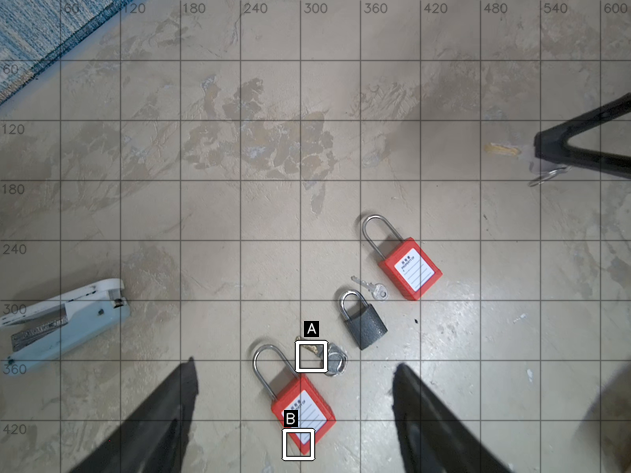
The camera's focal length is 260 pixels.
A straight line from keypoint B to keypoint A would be 6.5 centimetres long.
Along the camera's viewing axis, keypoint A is 26.2 centimetres out.
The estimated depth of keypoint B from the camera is 23.0 centimetres.
